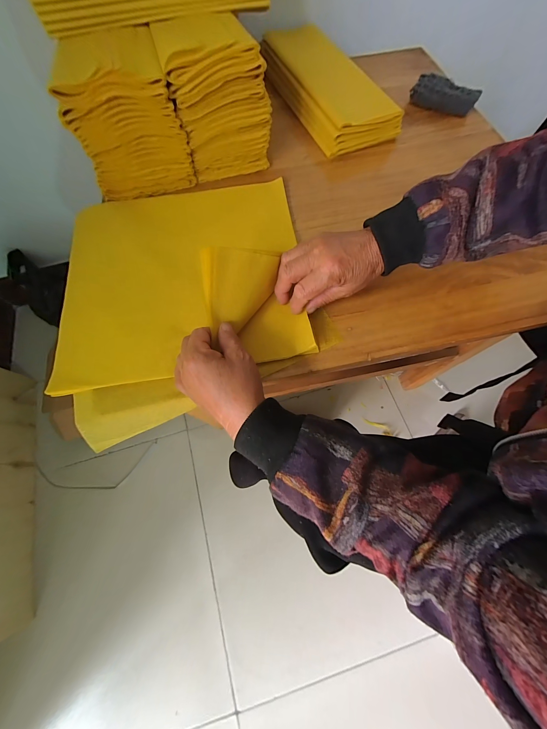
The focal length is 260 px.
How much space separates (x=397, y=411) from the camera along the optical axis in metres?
0.740

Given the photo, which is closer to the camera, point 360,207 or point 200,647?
point 360,207

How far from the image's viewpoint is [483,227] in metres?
0.251

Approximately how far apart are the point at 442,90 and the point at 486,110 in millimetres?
692

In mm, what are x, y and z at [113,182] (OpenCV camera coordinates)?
(-235, -267, 379)

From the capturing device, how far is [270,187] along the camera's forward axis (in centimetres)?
40.4

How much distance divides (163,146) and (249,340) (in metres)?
0.304

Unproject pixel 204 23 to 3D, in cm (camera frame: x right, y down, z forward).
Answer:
(-10.2, -50.1, 37.9)

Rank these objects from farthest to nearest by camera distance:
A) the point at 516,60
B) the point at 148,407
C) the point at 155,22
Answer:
the point at 516,60, the point at 155,22, the point at 148,407

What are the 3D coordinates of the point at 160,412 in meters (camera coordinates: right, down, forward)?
(-0.128, 0.054, 0.292)

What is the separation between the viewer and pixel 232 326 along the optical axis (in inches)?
11.45

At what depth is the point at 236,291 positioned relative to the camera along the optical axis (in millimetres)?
284

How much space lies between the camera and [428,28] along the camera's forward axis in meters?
0.663

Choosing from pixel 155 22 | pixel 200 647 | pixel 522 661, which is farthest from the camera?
pixel 200 647

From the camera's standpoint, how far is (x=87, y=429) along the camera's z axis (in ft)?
0.943

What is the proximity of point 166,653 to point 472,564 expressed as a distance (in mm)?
770

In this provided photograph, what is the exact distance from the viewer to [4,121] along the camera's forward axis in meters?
0.518

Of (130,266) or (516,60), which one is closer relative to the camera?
(130,266)

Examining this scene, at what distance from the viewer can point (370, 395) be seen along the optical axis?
30.06 inches

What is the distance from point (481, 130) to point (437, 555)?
2.087ft

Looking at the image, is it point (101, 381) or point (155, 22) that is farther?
point (155, 22)

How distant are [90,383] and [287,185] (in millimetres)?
403

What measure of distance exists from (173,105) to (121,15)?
173mm
